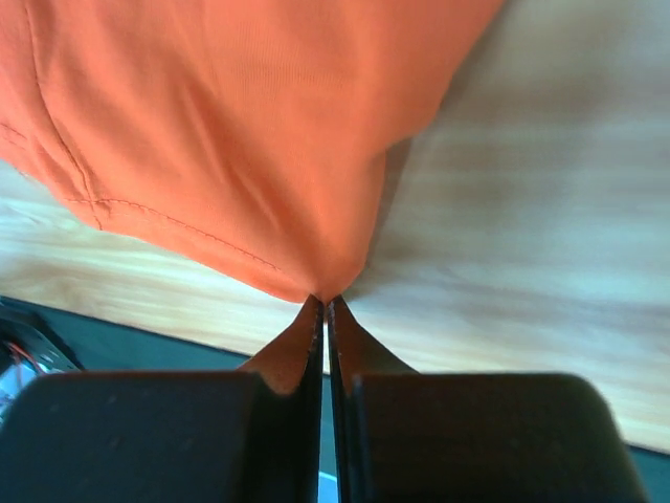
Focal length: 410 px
Query: Give the depth of the point at <521, 352> relative to the camera. Measure in inches. Use a full sentence.
Result: The camera sees the point at <521, 352> at a depth of 5.1 inches.
Query: The point at <91, 52>: more than 11 inches from the lens or not?
Result: no
Query: Farther one, the point at <374, 70> or the point at <293, 167>? Use a full sentence.
Result: Between the point at <293, 167> and the point at <374, 70>, the one that lies farther from the camera is the point at <293, 167>.
Query: What is the Euclidean distance between the point at <521, 352> and the point at <374, 70>? Measure in inches. Use a full sentence.
Result: The point at <521, 352> and the point at <374, 70> sit about 3.8 inches from each other.
Query: Which one is deeper in the image, the point at <152, 268> or the point at <303, 111>? Use a full sentence.
Result: Comparing the point at <303, 111> with the point at <152, 268>, the object at greater depth is the point at <152, 268>.
Query: If you measured straight from the point at <91, 52> to the point at <293, 167> with a ruler, what would you get? Measure in inches. Use a full sentence.
Result: Taking depth into account, the point at <91, 52> and the point at <293, 167> are 2.7 inches apart.
Query: How far is the point at <307, 236> from me, looking through this camera? Measure in inches. Tell me briefly.
Result: The depth of the point at <307, 236> is 5.0 inches.
